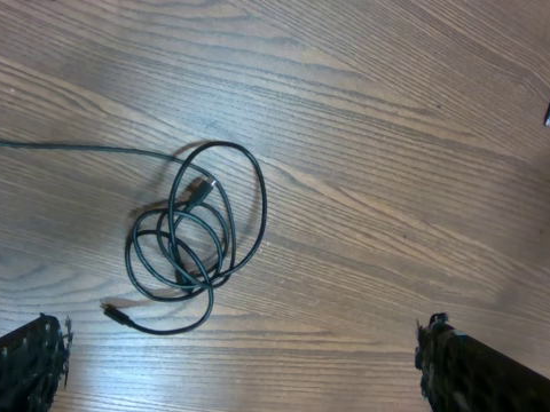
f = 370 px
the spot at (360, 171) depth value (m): 0.424
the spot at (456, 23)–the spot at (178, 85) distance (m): 0.324
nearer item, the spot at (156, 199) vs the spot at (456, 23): spot at (156, 199)
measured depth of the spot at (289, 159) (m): 0.390
